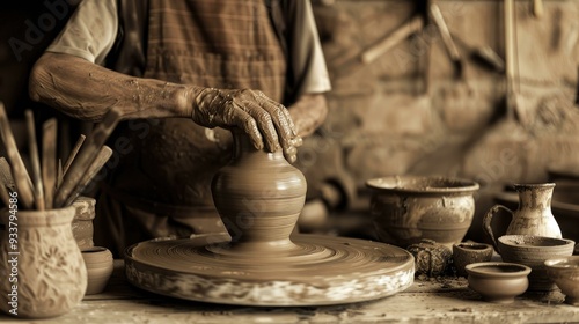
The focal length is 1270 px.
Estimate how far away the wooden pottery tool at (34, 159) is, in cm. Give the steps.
Edges: (28, 109), (40, 210)
Physical size across the view ≈ 11.3 cm
Size in pixels = sqrt((40 - 28)^2 + (210 - 109)^2) = 102 px
Depth = focal length * physical size / size in pixels = 1270 * 11.3 / 102 = 140.7 cm
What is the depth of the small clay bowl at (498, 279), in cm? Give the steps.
Edges: (465, 270), (531, 270)
Physical size across the view ≈ 7.9 cm
Size in pixels = 531 - 465 = 66 px
Depth = focal length * physical size / size in pixels = 1270 * 7.9 / 66 = 152.0 cm
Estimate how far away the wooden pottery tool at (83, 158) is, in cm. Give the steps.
Edges: (115, 108), (55, 208)
Physical size across the view ≈ 13.4 cm
Size in pixels = sqrt((115 - 55)^2 + (208 - 108)^2) = 117 px
Depth = focal length * physical size / size in pixels = 1270 * 13.4 / 117 = 145.5 cm
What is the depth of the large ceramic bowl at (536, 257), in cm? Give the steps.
Edges: (497, 250), (574, 250)
Physical size across the view ≈ 9.5 cm
Size in pixels = 574 - 497 = 77 px
Depth = focal length * physical size / size in pixels = 1270 * 9.5 / 77 = 156.7 cm
